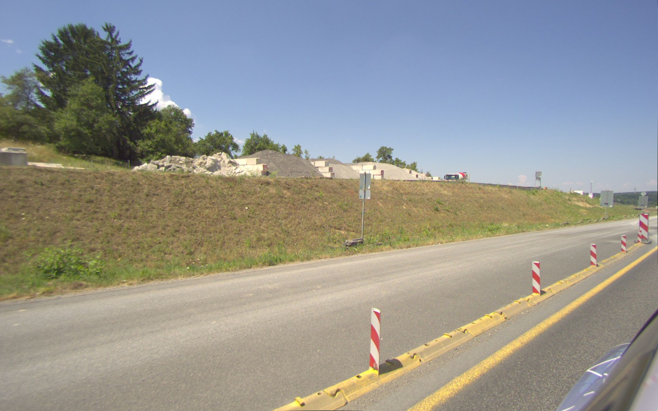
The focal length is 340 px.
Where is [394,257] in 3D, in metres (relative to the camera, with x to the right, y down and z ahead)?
(1.95, 1.51, 9.52)

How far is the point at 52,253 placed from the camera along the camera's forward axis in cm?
748

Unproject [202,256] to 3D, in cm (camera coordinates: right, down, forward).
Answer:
(-302, 131, 838)

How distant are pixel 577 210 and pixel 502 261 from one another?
42.0 meters

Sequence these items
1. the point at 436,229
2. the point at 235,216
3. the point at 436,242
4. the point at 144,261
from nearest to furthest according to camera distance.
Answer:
the point at 144,261, the point at 235,216, the point at 436,242, the point at 436,229

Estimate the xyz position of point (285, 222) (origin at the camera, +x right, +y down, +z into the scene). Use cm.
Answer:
(-156, 80, 1373)

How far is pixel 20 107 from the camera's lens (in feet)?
141

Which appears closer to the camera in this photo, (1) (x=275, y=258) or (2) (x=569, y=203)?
(1) (x=275, y=258)

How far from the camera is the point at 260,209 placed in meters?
13.8

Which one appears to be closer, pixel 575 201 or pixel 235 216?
pixel 235 216

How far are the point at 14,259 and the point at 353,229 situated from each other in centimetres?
1133

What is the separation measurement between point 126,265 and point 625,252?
13.8 metres

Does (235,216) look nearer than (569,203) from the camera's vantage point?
Yes

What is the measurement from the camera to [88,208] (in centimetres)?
1024

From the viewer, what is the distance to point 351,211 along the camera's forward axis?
664 inches

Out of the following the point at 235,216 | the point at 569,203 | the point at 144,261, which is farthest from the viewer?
the point at 569,203

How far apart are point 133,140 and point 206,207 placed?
52.3m

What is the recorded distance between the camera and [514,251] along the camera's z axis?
10594mm

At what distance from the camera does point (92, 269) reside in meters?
7.40

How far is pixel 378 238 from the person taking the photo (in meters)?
14.1

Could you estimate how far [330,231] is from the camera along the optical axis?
13.3 metres

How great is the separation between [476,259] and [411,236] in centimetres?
728

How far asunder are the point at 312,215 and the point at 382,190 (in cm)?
762
